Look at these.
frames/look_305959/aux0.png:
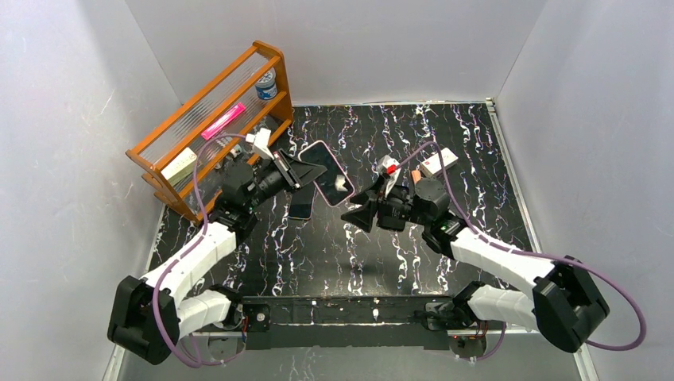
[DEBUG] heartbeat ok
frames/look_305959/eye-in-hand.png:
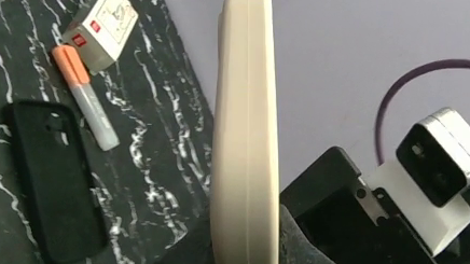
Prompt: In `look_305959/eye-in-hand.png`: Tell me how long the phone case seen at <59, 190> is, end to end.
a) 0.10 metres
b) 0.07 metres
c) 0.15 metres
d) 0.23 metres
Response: c

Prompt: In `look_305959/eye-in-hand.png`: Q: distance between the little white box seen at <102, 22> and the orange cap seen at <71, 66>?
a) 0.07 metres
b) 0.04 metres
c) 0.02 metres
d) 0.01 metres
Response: a

